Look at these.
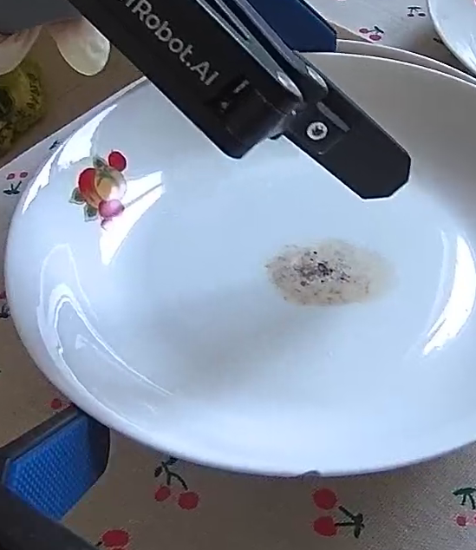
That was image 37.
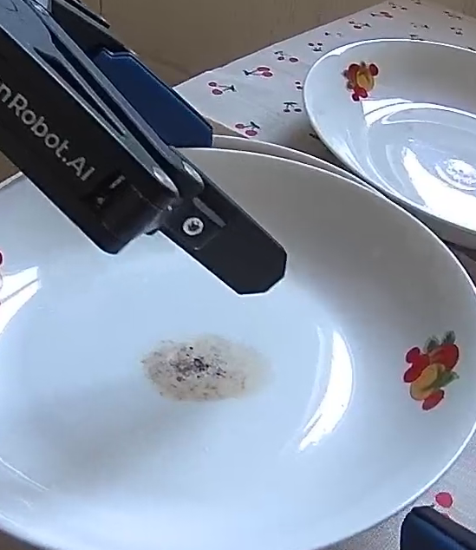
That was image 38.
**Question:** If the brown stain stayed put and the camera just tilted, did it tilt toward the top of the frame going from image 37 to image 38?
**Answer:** Yes.

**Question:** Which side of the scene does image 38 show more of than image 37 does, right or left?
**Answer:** Right.

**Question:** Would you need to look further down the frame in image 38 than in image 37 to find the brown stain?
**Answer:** Yes.

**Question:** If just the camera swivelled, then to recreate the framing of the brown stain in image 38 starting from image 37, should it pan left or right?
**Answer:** Right.

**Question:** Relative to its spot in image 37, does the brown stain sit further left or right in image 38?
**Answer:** Left.

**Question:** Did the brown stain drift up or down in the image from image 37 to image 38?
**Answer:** Down.

